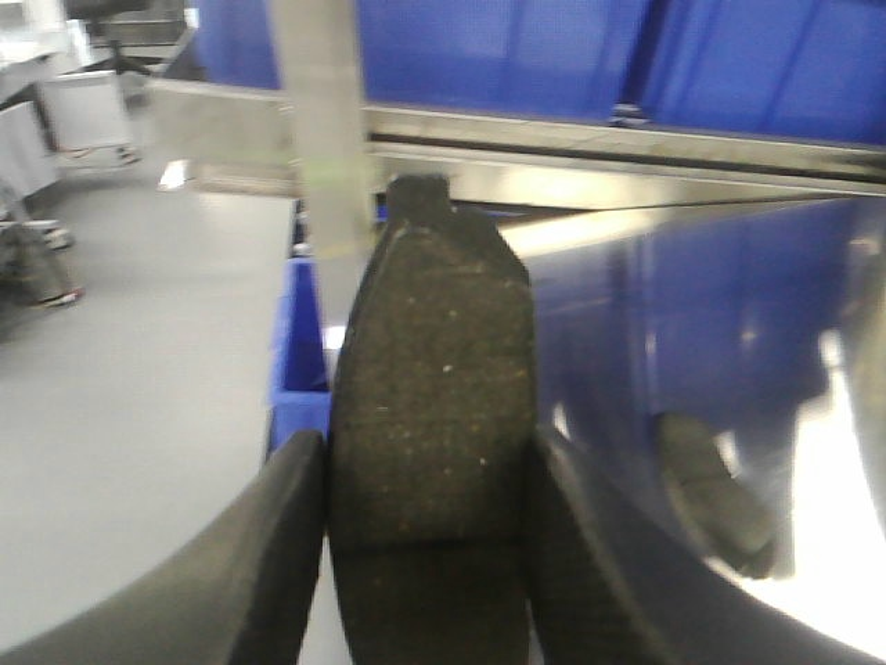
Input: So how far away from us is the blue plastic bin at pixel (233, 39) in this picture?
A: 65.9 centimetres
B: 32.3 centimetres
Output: A: 65.9 centimetres
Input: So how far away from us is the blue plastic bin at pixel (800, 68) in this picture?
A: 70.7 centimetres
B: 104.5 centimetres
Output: A: 70.7 centimetres
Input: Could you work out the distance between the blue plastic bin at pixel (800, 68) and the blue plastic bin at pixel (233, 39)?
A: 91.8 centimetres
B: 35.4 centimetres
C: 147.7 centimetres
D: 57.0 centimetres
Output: D: 57.0 centimetres
